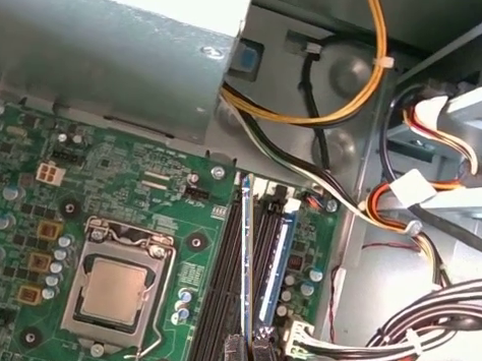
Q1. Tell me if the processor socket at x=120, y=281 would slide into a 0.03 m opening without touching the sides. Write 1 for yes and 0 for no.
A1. 0

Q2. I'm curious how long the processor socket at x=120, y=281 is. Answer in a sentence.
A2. The actual length of the processor socket at x=120, y=281 is close to 0.072 m.

